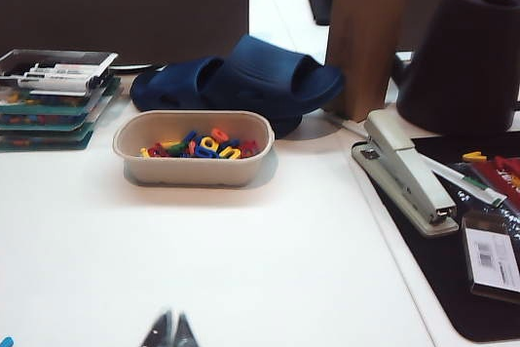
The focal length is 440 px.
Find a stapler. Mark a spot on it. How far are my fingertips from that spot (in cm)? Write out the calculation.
Where the fingertips would meet: pixel (172, 317), depth ≈ 9.6 cm
Stapler: pixel (390, 160), depth ≈ 49.7 cm
Forward = object depth - fingertip depth = 49.7 - 9.6 = 40.1 cm
Right of the fingertips ≈ 20.7 cm
Down from the fingertips ≈ -2.0 cm
Distance = √(forward² + right² + down²) = √(40.1² + 20.7² + (-2.0)²) = 45.2 cm
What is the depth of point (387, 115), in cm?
52.1
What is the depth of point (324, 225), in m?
0.465
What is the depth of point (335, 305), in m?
0.383
